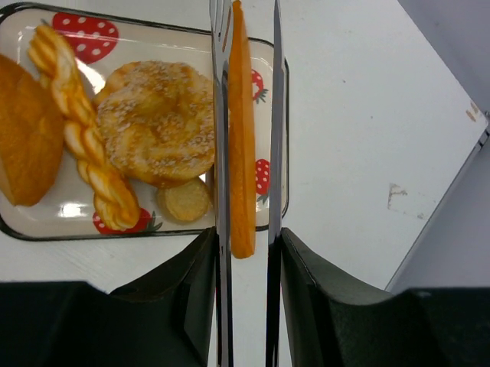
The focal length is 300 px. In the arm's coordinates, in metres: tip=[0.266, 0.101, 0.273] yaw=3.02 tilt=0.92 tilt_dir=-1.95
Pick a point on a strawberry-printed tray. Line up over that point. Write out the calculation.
Strawberry-printed tray: at (106, 42)
Where the gripper would land: (190, 203)
Offset right in the picture ~ -0.099 m
Offset up in the picture ~ 0.197 m
Picture right, in the arm's axes = (cos(yaw), sin(yaw)) = (cos(3.02), sin(3.02)) = (-0.993, 0.121)
Picture up, in the arm's axes = (-sin(yaw), cos(yaw)) = (-0.121, -0.993)
Move = offset right * picture right + offset up * picture up = -0.099 * (-0.993, 0.121) + 0.197 * (-0.121, -0.993) = (0.074, -0.208) m
New position = tip + move = (0.266, 0.101) + (0.074, -0.208) = (0.340, -0.107) m
Distance to move = sqrt(0.074**2 + (-0.208)**2) = 0.221 m
Lined up before the move (within 0.02 m)? 0.221 >= 0.02, so no
